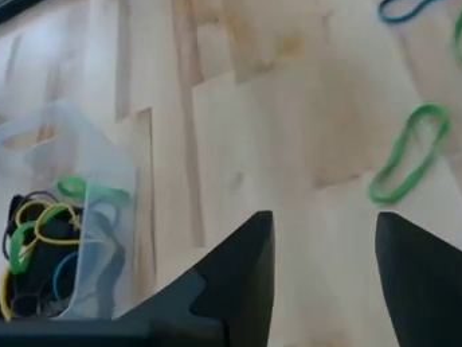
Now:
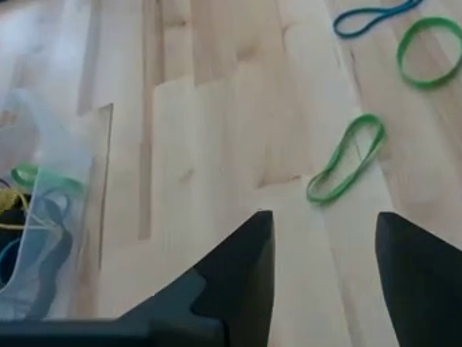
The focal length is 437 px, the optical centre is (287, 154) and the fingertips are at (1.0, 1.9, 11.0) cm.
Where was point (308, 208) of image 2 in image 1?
[373, 208]
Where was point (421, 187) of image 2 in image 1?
out of view
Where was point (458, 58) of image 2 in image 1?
out of view
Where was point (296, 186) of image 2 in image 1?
[356, 185]
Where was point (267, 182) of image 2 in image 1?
[325, 182]
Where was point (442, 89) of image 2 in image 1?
out of view
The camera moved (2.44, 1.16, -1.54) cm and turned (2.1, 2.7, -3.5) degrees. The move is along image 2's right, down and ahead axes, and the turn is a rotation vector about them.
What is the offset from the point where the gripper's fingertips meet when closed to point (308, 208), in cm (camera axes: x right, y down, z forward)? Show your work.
Match in image 1: (373, 208)
Lens distortion: small
With the camera's turn undone = (373, 208) rotated by (-2.1, -2.7, 3.5) degrees = (348, 228)
Parallax in x = 348 - 308 = 40 px
Pixels from centre = 348 - 287 = 61 px
Depth = (focal length · move right - pixels from centre · move ahead) / parallax = (437 · 2.44 - 61 · (-1.54)) / 40 = (1066.28 - (-93.94)) / 40 = 1160.22 / 40 = 29.0 cm
Right of the camera = (x - centre x) · depth / focal length = (308 - 287) · 29.0 / 437 = 1.4 cm
Down from the camera = (y - centre y) · depth / focal length = (208 - 154) · 29.0 / 437 = 3.6 cm
From the fingertips = (right, down, depth) - fingertips = (1.4, 3.6, 29.0) - (1.0, 1.9, 11.0) = (0.4, 1.7, 18.0) cm
Would closing now pinch that exact spot? no
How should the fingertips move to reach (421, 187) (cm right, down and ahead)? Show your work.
Match in image 1: out of view, so can't triangulate
Estimated depth ≈ 27.9 cm
Right of the camera = (x - centre x) · depth / focal length = (421 - 287) · 27.9 / 437 = 8.6 cm
Down from the camera = (y - centre y) · depth / focal length = (187 - 154) · 27.9 / 437 = 2.1 cm
From the fingertips = (right, down, depth) - fingertips = (8.6, 2.1, 27.9) - (1.0, 1.9, 11.0) = (7.6, 0.2, 16.9) cm
Would closing now pinch that exact spot? no
